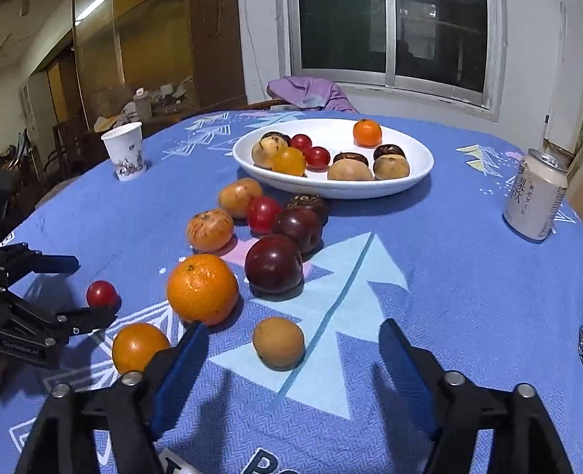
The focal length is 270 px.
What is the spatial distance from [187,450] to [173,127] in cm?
70.5

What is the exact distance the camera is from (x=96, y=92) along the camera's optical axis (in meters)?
1.37

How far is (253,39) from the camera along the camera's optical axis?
1.24 m

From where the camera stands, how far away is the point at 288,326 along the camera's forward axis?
14.4cm

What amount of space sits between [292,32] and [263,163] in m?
1.44

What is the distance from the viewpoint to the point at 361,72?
4.193ft

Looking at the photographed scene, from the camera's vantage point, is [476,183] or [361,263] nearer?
[361,263]

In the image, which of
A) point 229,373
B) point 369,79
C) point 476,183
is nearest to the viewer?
point 229,373

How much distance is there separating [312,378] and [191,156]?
0.41 meters

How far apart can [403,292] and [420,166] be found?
193 millimetres

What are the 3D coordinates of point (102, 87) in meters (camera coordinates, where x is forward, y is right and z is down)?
(1.347, -1.300, -1.055)

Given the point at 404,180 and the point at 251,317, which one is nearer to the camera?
the point at 251,317

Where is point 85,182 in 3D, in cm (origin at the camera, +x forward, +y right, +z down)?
(39.9, -38.5, -10.8)

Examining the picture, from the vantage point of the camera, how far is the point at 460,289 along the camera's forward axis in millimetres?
180

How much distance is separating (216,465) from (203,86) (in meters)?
1.40

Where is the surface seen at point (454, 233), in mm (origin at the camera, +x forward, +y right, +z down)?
(235, 160, -5)

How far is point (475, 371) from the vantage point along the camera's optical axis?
0.413 feet

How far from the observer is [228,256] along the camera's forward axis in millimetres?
225

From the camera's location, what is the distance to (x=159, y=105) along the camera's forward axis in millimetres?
1372

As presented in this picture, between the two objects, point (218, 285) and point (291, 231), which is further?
point (291, 231)

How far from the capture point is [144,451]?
0.136ft

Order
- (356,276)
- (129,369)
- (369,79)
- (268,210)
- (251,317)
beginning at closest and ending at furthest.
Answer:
(129,369) < (251,317) < (356,276) < (268,210) < (369,79)

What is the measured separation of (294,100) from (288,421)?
4.014ft
